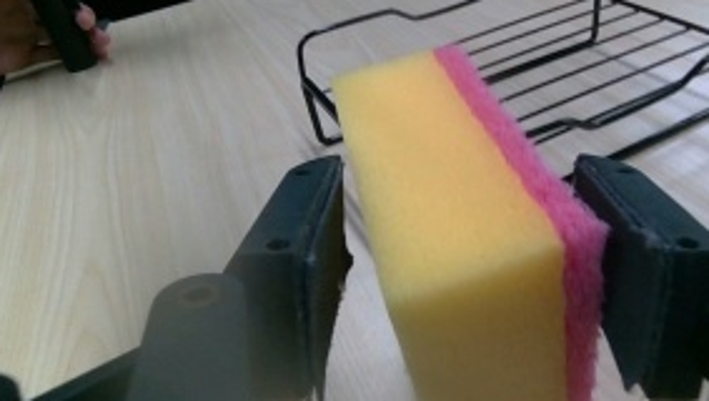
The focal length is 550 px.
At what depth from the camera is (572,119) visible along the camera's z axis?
0.865 feet

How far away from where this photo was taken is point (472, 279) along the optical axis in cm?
7.3

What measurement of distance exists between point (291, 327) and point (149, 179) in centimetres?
26.0

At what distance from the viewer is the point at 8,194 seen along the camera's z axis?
32.9 cm

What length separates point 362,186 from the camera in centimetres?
9.4

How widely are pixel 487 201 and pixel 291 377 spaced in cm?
3.7

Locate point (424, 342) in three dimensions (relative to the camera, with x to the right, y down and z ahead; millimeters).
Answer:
(10, 20, 77)

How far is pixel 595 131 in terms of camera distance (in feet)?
0.869

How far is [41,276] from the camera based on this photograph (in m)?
0.265

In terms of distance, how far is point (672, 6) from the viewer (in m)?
0.357

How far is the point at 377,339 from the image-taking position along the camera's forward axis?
7.84 inches

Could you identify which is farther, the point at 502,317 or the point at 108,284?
the point at 108,284

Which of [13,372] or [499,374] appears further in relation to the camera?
[13,372]

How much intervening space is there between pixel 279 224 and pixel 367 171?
0.021 meters

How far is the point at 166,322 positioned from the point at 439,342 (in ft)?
0.118

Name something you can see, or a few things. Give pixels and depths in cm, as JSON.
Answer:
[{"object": "sponge", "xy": [447, 214], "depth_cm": 8.0}, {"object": "rack", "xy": [582, 41], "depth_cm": 33.7}]

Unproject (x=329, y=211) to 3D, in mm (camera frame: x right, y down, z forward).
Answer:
(-4, 2, 87)

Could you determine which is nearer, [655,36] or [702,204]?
[702,204]
